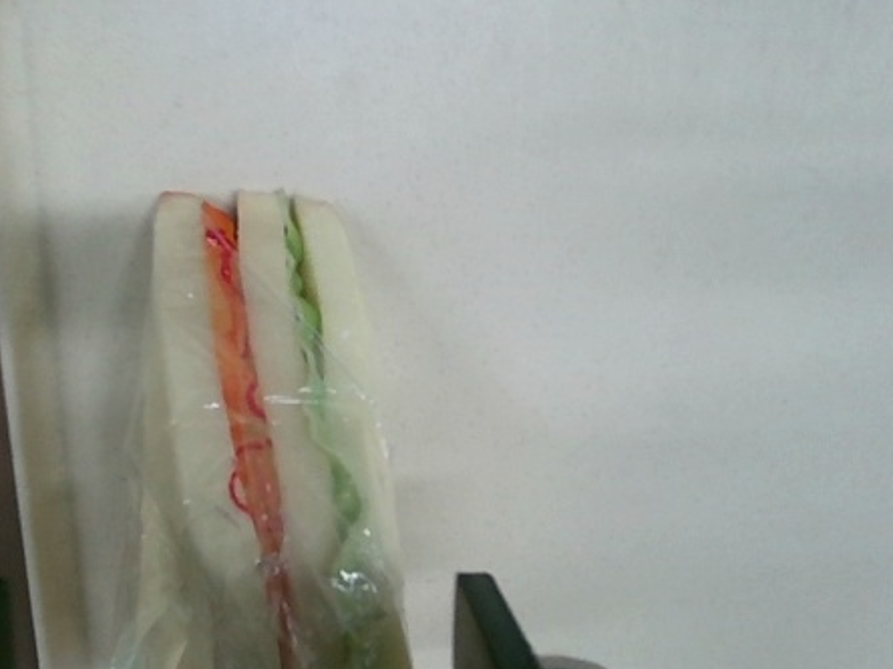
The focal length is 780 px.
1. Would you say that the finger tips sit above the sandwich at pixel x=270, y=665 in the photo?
yes
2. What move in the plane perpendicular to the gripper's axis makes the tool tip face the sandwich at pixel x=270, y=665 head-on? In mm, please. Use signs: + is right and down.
[-1, +7]
